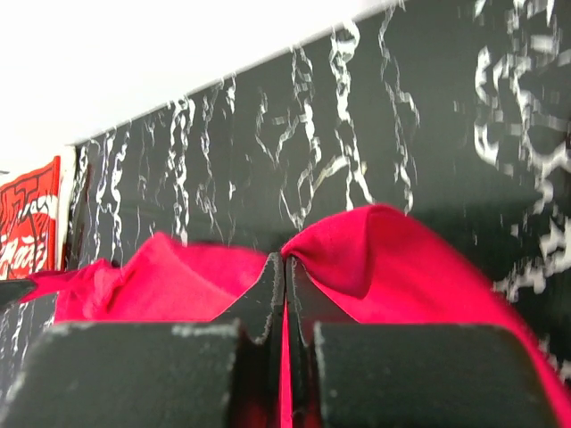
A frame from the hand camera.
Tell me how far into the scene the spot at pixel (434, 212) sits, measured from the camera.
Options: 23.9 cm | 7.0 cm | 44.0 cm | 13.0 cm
23.9 cm

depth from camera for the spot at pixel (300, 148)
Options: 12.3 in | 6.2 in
12.3 in

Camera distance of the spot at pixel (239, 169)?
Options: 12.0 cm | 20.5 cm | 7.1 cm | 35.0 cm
35.0 cm

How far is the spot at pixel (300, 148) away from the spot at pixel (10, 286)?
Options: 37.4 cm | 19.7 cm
37.4 cm

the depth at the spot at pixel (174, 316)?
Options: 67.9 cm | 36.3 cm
36.3 cm

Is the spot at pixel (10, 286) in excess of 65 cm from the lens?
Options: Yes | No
No

